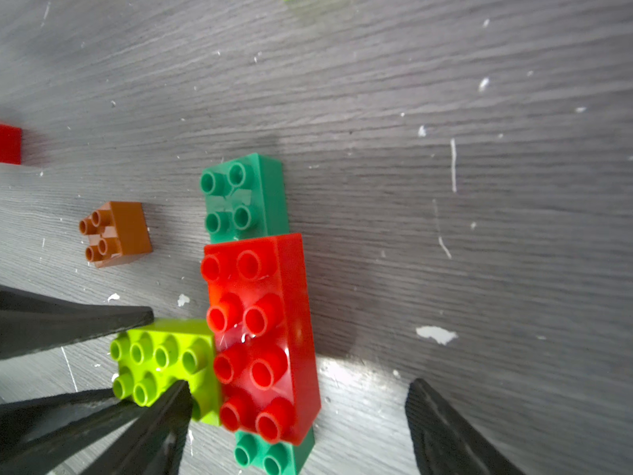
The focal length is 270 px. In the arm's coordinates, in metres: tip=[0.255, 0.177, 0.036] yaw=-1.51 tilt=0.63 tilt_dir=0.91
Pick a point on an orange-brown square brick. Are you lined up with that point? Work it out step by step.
Orange-brown square brick: at (114, 234)
Spot straight below the gripper: (308, 388)
Offset right in the image ~ -0.131 m
Offset up in the image ~ 0.048 m
Image right, in the arm's axes = (cos(yaw), sin(yaw)) = (cos(-1.51), sin(-1.51)) = (0.061, -0.998)
Image up, in the arm's axes = (-sin(yaw), cos(yaw)) = (0.998, 0.061)
Move = offset right * image right + offset up * image up = -0.131 * (0.061, -0.998) + 0.048 * (0.998, 0.061) = (0.040, 0.134) m
New position = tip + move = (0.255, 0.177) + (0.040, 0.134) = (0.295, 0.311) m
Distance to move = sqrt(0.040**2 + 0.134**2) = 0.140 m
Lined up (within 0.02 m)? 0.140 >= 0.02, so no
